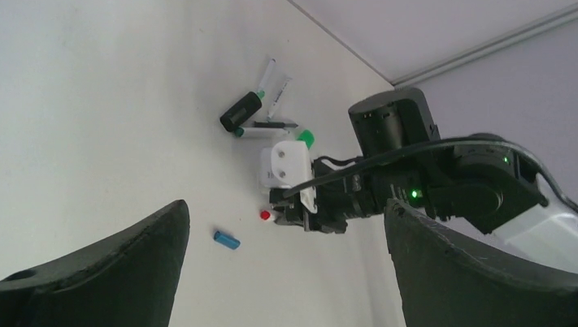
Q1. Quick one: depth of point column 186, row 28?
a: 441 millimeters
b: 642 millimeters
A1. a

Q2. For this image, determine the depth of point column 27, row 257.
a: 261 millimeters
b: 525 millimeters
c: 64 millimeters
d: 129 millimeters
A2. a

Q3. Is point column 104, row 83 farther from the camera than point column 164, row 224?
a: No
b: Yes
A3. b

Q4. How far from the camera would you say point column 79, row 212 is?
a: 552 millimeters
b: 295 millimeters
c: 1032 millimeters
A4. b

Q5. Tell me the distance from the camera to point column 149, row 101.
a: 374 millimeters
b: 181 millimeters
c: 771 millimeters
A5. a

Q6. how far apart point column 104, row 83 and point column 186, row 28
a: 309 millimeters
b: 146 millimeters
A6. b

Q7. Estimate how far from the lens point column 74, row 154 is.
a: 158 millimeters
b: 304 millimeters
A7. b

